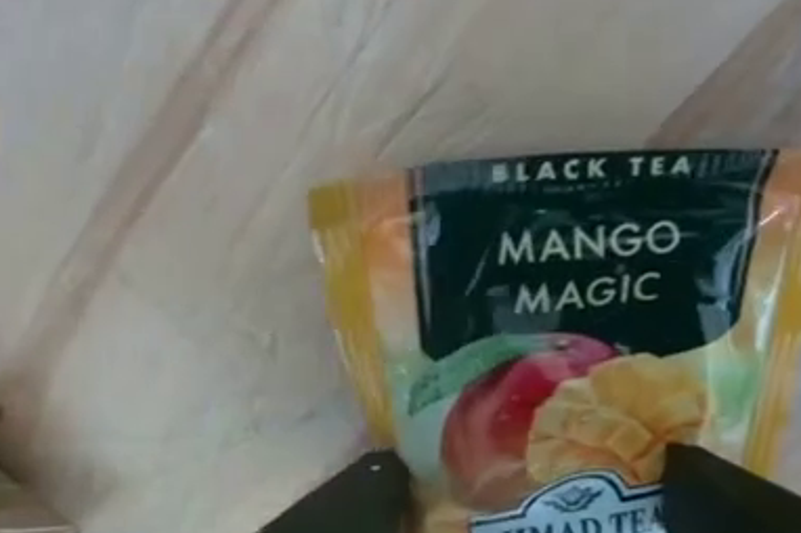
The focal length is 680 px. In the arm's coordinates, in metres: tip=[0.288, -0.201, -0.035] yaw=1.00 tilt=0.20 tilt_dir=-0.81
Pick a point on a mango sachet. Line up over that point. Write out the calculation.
Mango sachet: at (586, 370)
Spot straight below the gripper: (527, 463)
Error right in the image ≈ 0.007 m
Error up in the image ≈ 0.025 m
Image right, in the arm's axes = (cos(yaw), sin(yaw)) = (cos(1.00), sin(1.00)) = (0.540, 0.841)
Image up, in the arm's axes = (-sin(yaw), cos(yaw)) = (-0.841, 0.540)
Move = error right × image right + error up × image up = 0.007 × (0.540, 0.841) + 0.025 × (-0.841, 0.540) = (-0.017, 0.019) m
Goal = tip + move = (0.288, -0.201) + (-0.017, 0.019) = (0.271, -0.182) m
Distance to move = √((-0.017)² + 0.019²) = 0.025 m
Lined up before moving (within 0.02 m)? 0.025 ≥ 0.02, so no
